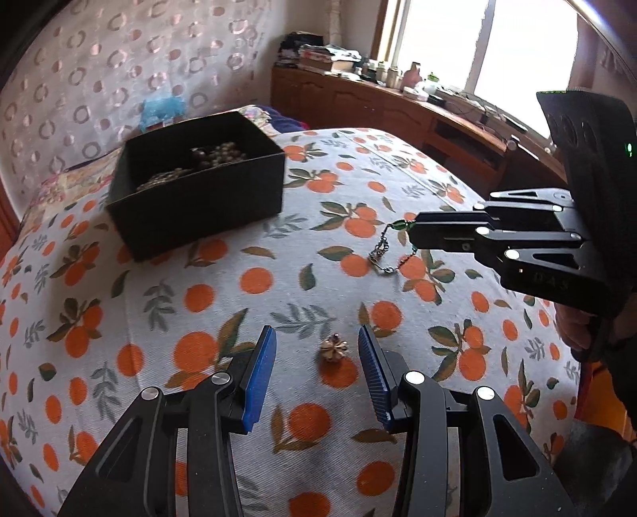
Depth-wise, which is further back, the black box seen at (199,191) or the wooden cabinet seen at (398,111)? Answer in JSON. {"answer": "wooden cabinet"}
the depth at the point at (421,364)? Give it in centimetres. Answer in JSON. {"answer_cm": 13.6}
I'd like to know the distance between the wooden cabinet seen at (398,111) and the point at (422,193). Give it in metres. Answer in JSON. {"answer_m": 1.178}
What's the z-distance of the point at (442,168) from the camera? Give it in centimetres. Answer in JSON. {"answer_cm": 32.5}
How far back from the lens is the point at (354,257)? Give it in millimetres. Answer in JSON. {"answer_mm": 181}
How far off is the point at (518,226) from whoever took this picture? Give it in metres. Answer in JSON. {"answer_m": 0.125}
